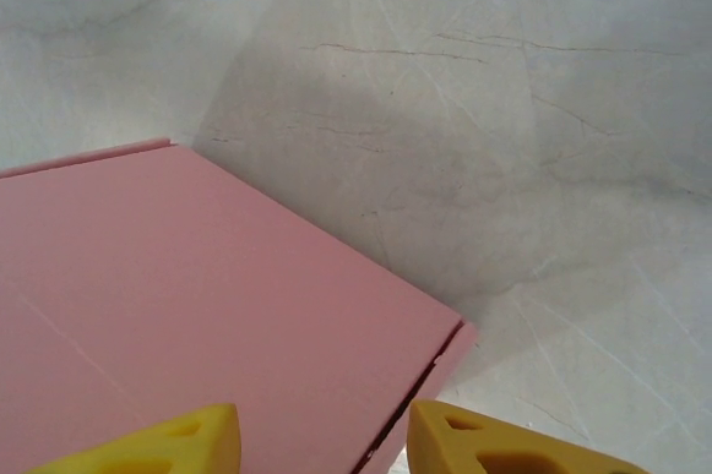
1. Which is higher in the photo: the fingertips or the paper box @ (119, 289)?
In the photo, the paper box @ (119, 289) appears higher than the fingertips.
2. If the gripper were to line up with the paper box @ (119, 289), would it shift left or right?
Pretty sure it's left.
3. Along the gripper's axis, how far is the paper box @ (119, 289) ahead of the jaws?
The paper box @ (119, 289): 4.5 cm.
